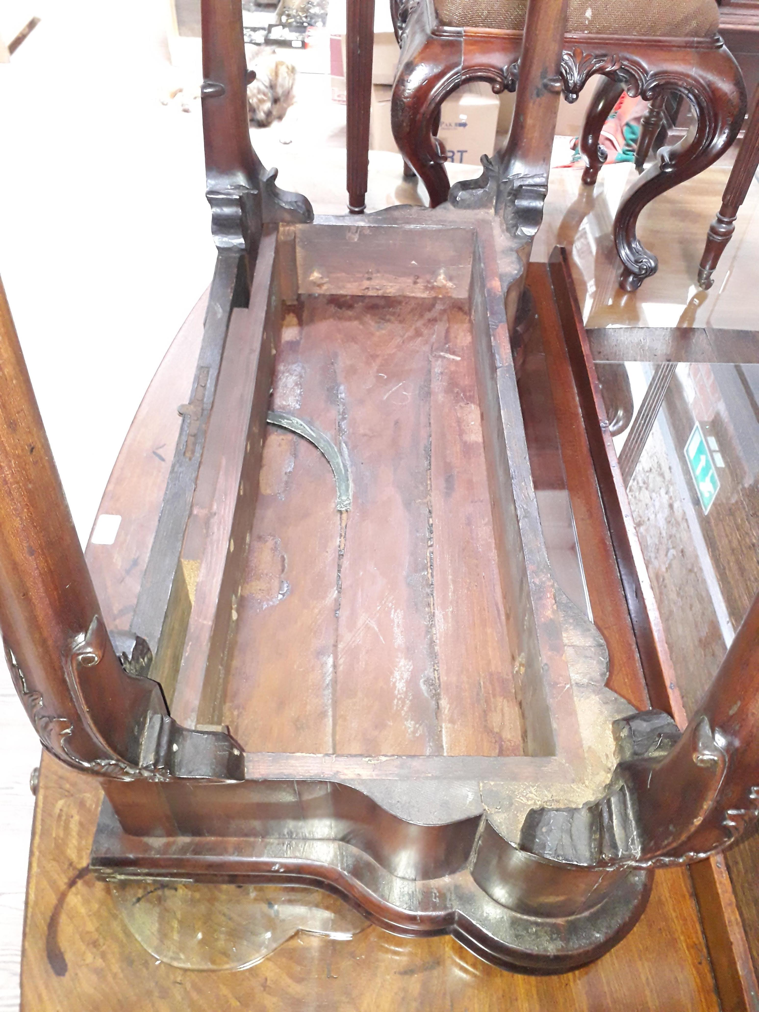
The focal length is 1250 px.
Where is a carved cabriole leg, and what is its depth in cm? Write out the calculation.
Pixel: (685, 156)
Opposite edges: (620, 285), (714, 49)
Apparent span = sqrt((714 - 620)**2 + (285 - 49)**2) = 254 px
True span ~ 44.0 cm
Depth = focal length * true span / apparent span = 1250 * 44.0 / 254 = 216.5 cm
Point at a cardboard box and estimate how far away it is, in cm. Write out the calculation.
Pixel: (454, 122)
Opposite edges: (372, 120), (496, 123)
Apparent span = sqrt((496 - 372)**2 + (123 - 120)**2) = 124 px
True span ~ 28.6 cm
Depth = focal length * true span / apparent span = 1250 * 28.6 / 124 = 288.3 cm
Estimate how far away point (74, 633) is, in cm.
119.4
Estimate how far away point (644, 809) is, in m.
1.267
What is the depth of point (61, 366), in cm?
237.4
